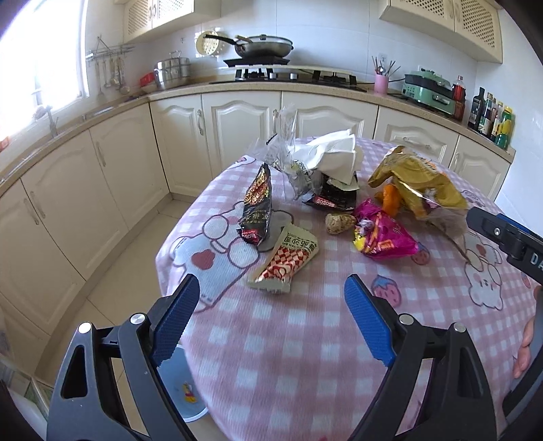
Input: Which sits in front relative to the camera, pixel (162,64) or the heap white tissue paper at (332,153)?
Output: The heap white tissue paper at (332,153).
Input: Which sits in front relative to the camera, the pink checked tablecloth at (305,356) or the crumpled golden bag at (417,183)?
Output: The pink checked tablecloth.
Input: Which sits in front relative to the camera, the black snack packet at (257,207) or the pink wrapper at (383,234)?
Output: The pink wrapper.
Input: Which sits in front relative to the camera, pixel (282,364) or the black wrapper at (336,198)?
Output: Pixel (282,364).
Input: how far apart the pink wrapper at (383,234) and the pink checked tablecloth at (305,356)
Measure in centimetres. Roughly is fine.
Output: Around 11 centimetres.
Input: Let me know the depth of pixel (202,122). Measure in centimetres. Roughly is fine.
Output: Around 96 centimetres.
